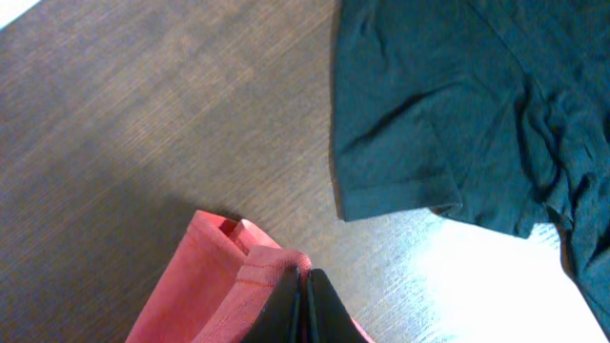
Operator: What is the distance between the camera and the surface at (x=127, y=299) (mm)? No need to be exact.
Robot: 237
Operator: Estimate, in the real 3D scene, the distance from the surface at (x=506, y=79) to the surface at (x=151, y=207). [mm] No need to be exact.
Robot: 302
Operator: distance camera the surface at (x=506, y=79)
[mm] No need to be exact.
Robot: 250
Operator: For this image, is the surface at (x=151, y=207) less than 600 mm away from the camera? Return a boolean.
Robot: true
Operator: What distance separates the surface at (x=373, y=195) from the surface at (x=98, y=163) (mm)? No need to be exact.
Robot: 215
